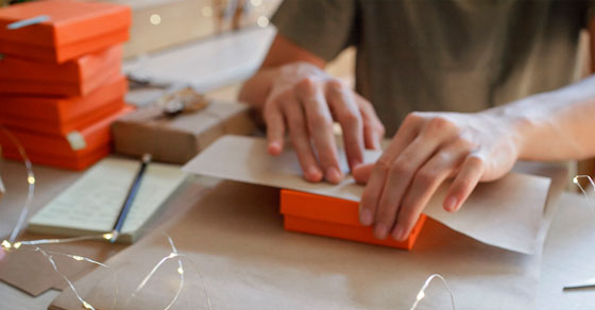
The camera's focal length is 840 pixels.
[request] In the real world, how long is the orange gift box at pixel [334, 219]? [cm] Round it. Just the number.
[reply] 14
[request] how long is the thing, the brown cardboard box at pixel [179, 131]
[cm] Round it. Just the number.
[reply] 17
